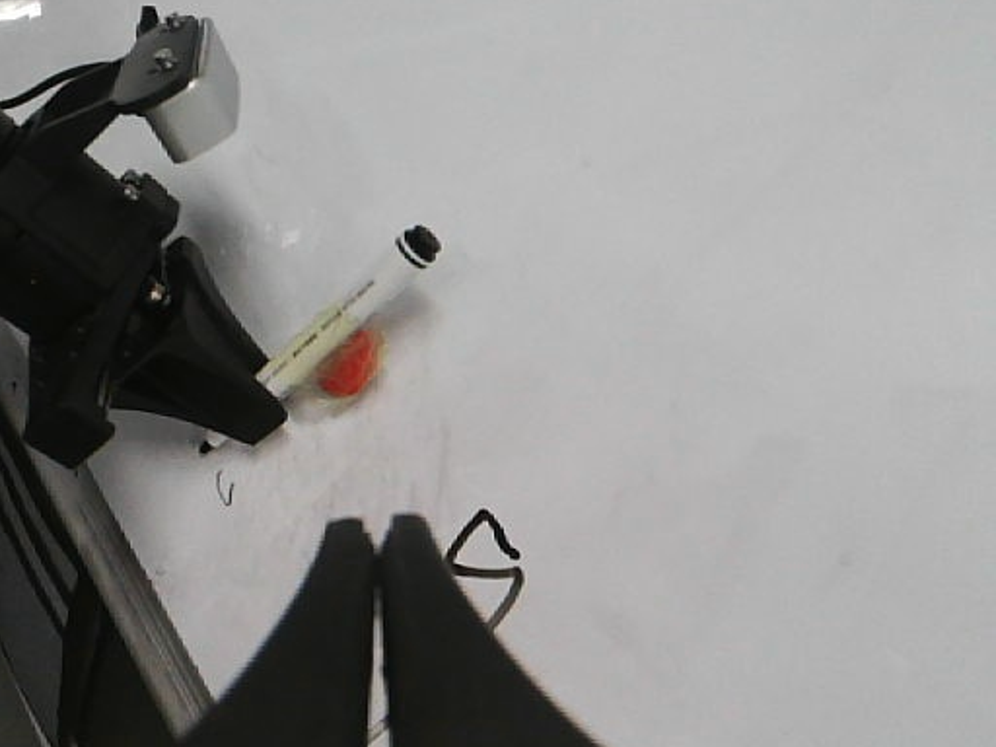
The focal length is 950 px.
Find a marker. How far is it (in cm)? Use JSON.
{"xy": [419, 248], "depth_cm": 36.4}
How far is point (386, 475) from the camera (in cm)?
36.6
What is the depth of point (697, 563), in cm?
31.1
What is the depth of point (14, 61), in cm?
53.9
